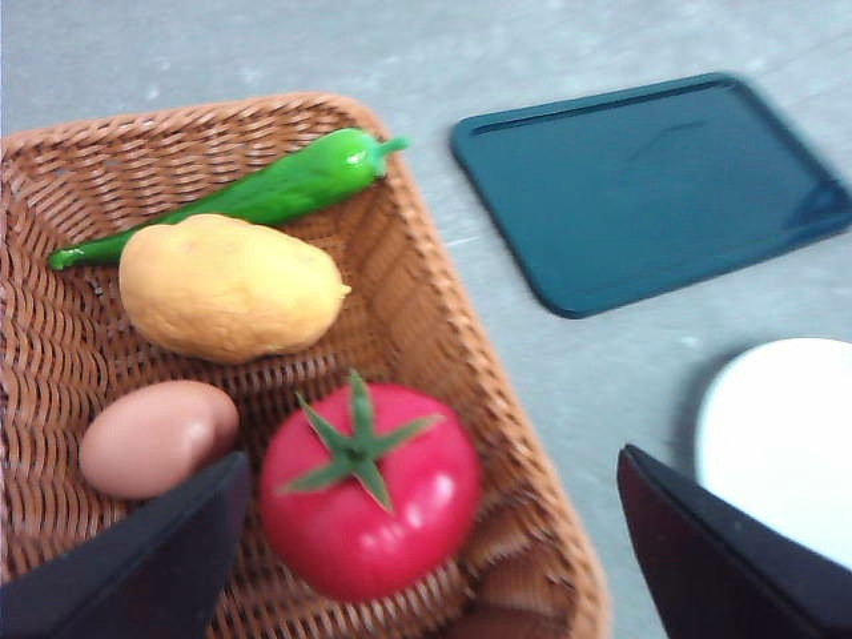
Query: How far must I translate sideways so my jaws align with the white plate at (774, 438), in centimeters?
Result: 17.9 centimeters to the right, approximately.
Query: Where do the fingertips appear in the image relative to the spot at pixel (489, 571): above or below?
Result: In the image, the fingertips are above the spot at pixel (489, 571).
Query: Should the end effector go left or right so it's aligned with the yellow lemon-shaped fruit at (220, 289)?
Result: I'm going with left.
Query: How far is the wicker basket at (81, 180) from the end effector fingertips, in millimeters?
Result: 268 millimeters from the fingertips.
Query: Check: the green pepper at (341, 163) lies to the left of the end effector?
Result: yes
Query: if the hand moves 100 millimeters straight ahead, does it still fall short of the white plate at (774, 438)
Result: yes
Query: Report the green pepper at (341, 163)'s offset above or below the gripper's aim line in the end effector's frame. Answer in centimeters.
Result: You'd move 4.0 centimeters up.
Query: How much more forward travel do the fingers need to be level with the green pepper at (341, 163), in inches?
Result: Approx. 7.5 inches.
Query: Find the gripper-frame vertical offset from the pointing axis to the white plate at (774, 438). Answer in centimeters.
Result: You'd move 10.2 centimeters down.
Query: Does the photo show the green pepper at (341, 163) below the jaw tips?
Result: No.
